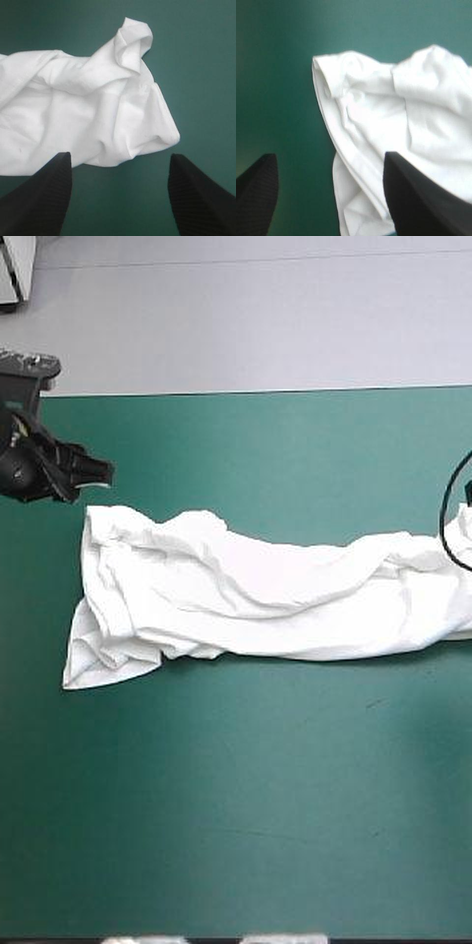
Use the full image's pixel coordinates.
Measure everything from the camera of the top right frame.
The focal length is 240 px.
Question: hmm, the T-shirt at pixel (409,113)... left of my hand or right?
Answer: right

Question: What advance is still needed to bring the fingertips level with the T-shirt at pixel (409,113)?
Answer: 0.19 metres

